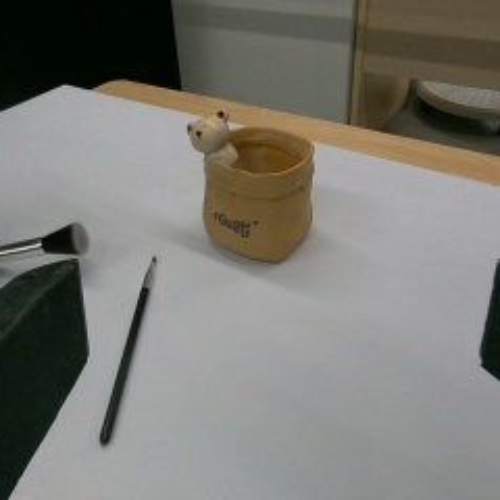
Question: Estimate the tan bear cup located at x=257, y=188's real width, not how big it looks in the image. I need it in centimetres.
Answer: 7.5 cm, roughly.

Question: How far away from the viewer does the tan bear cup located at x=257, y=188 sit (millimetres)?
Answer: Close to 296 mm.

